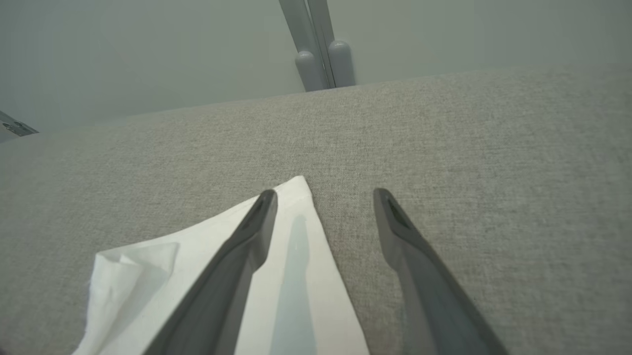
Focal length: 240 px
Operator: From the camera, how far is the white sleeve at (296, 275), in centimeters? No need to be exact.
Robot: It's roughly 11 centimeters from the lens.
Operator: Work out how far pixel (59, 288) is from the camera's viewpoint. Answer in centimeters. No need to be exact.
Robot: Its depth is about 14 centimeters.
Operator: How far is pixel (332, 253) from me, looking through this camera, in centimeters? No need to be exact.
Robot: I'd say 12 centimeters.
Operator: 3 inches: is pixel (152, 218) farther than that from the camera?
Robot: Yes.
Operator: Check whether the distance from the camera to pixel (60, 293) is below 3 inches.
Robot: No.
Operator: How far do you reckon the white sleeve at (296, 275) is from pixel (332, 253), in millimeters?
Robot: Around 20 millimeters, point to point.
